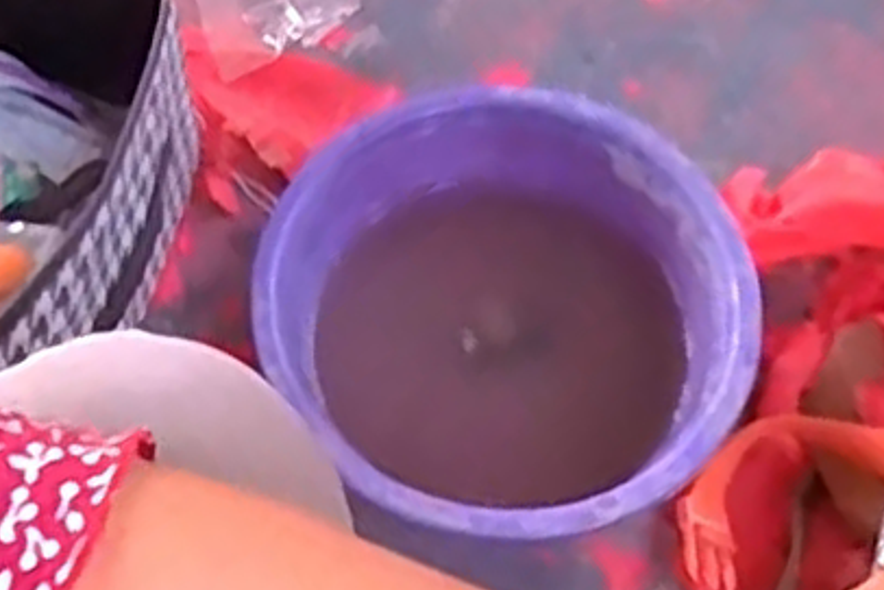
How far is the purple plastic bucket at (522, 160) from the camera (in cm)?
82.4
